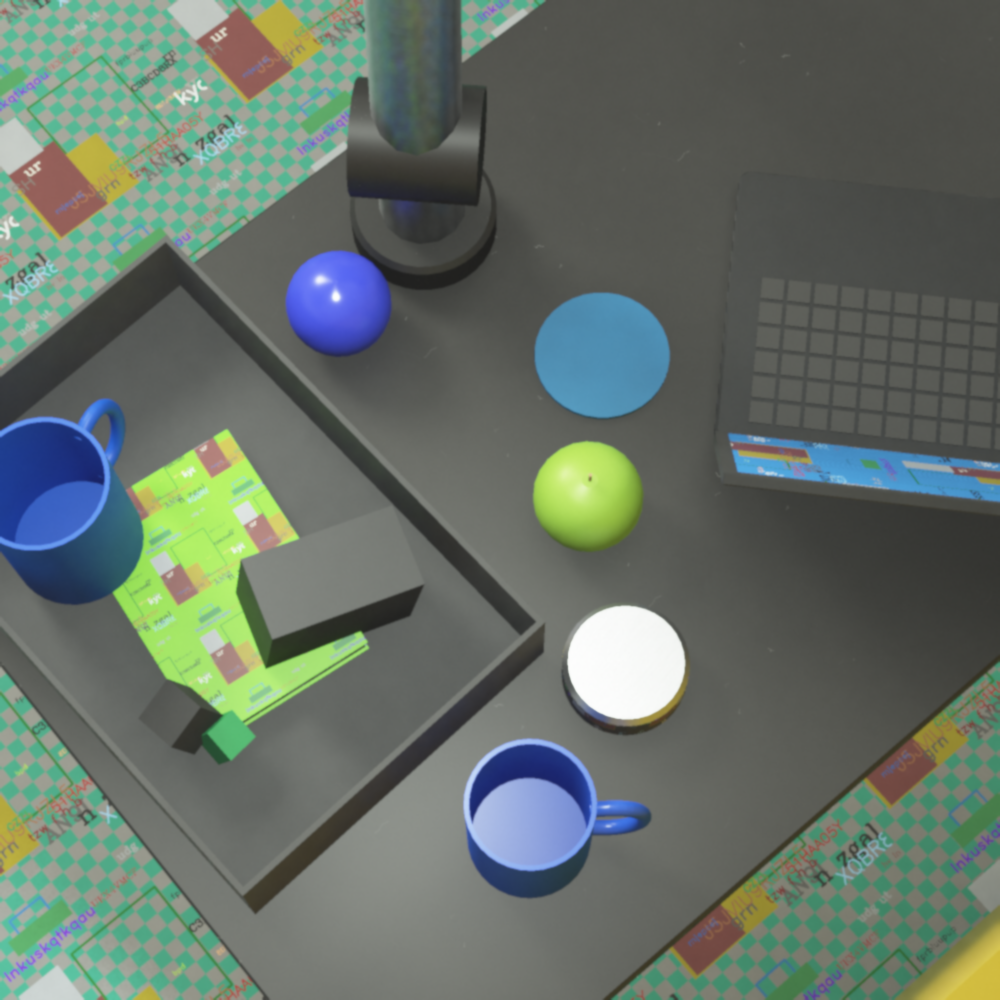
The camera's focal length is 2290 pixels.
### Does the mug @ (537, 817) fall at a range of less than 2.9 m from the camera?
yes

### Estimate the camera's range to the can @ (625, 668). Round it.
approx. 1.5 m

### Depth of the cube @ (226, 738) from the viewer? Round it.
approx. 1.5 m

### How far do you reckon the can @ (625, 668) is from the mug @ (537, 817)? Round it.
approx. 0.1 m

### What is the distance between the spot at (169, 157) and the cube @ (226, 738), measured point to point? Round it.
approx. 1.0 m

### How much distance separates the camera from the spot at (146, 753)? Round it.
approx. 1.5 m

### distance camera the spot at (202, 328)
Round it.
approx. 1.6 m

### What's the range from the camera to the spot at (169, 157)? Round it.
approx. 2.4 m

